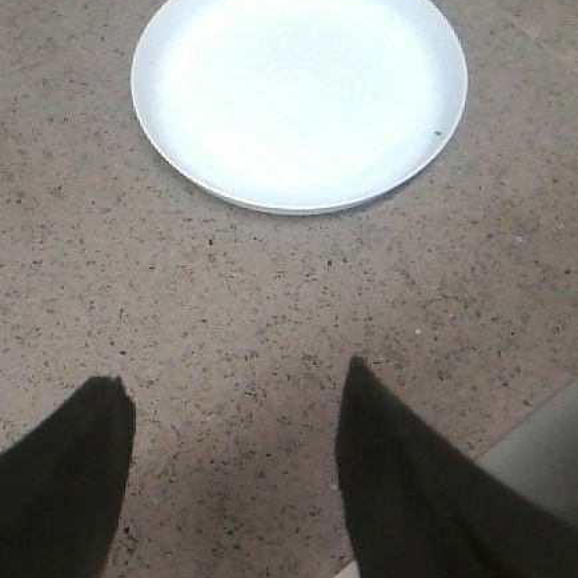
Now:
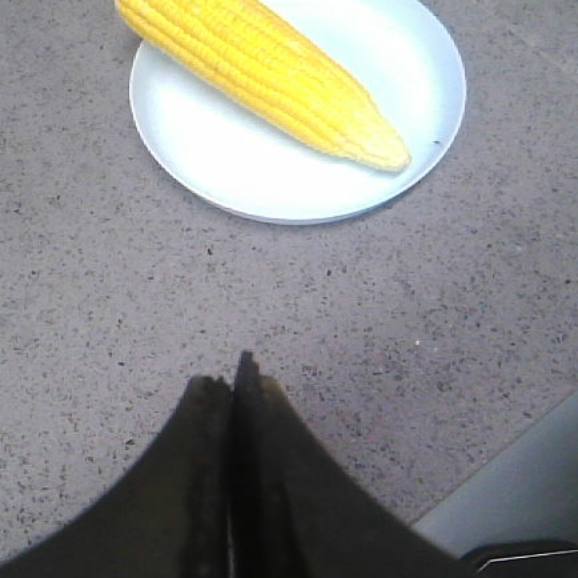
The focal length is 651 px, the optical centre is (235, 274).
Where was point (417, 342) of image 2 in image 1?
[417, 332]
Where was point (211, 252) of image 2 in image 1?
[212, 242]
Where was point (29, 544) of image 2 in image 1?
hidden
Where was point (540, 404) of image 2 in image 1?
[539, 392]
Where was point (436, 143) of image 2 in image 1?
[437, 133]
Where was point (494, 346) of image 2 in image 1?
[494, 336]
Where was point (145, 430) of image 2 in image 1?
[147, 418]
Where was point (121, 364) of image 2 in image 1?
[123, 353]
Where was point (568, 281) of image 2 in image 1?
[567, 271]
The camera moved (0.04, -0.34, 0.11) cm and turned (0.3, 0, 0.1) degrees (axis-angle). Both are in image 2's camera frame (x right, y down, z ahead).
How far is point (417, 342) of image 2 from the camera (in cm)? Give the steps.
Match in image 1: (417, 332)
Lens distortion: small
Corrected for the turn = (417, 332) rotated by (-0.3, 0, -0.1) degrees = (417, 335)
Disparity in y = 335 - 342 = -7 px, too small to triangulate
Depth by eye: about 30.9 cm
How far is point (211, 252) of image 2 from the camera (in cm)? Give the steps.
Match in image 1: (212, 242)
Lens distortion: small
Corrected for the turn = (212, 242) rotated by (-0.3, 0, -0.1) degrees = (212, 245)
Disparity in y = 245 - 252 = -7 px, too small to triangulate
Depth by eye: about 33.5 cm
